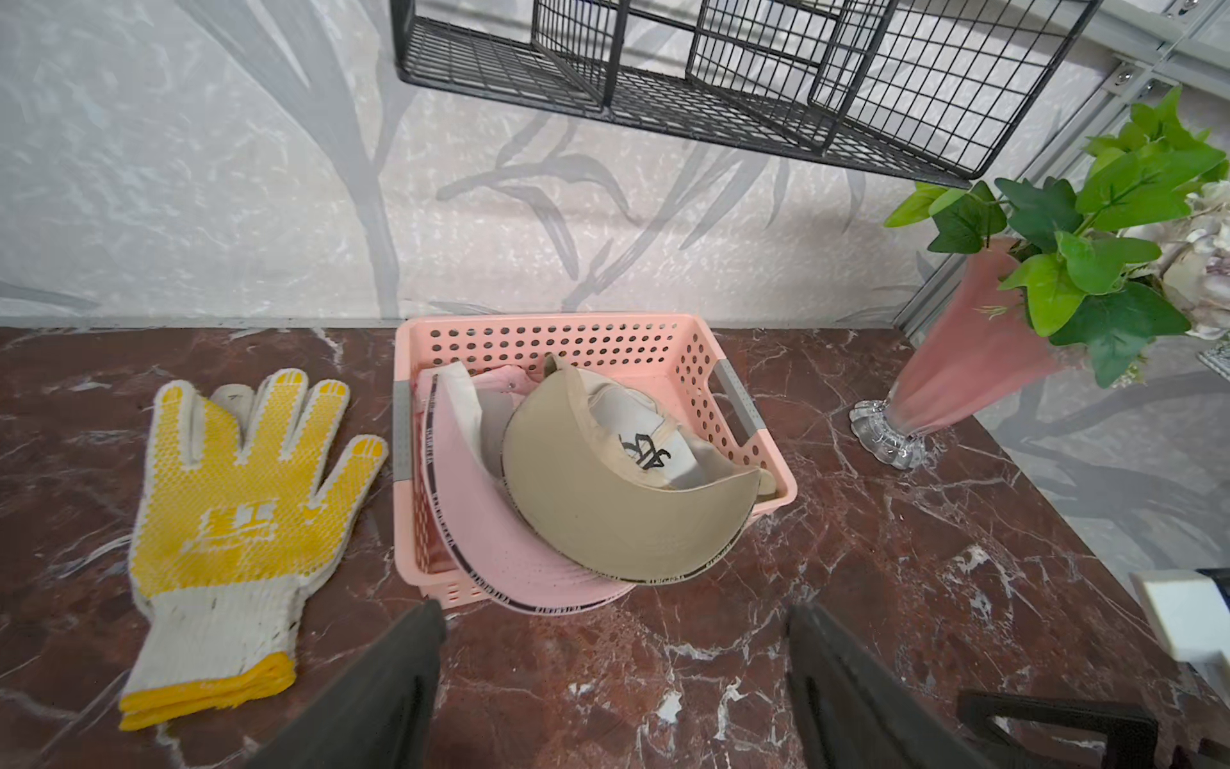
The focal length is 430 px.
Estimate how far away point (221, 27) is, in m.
0.29
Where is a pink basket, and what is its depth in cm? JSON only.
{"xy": [546, 323], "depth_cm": 40.7}
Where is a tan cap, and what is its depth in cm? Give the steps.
Position in the image: (598, 512)
Edge pixels: (511, 415), (725, 551)
Span in the image = sqrt((725 - 511)^2 + (551 - 415)^2) = 254 px
Physical span: about 15.9 cm
Distance from the camera = focal length * physical span / span in the image = 430 * 15.9 / 254 = 26.9 cm
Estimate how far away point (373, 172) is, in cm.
38.1
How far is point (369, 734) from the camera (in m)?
0.07
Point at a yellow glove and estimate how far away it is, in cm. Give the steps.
Position in the image: (239, 499)
Edge pixels: (223, 707), (279, 370)
Span in the image = sqrt((279 - 223)^2 + (707 - 370)^2) = 342 px
Physical span: about 23.5 cm
Distance from the camera = focal length * physical span / span in the image = 430 * 23.5 / 342 = 29.5 cm
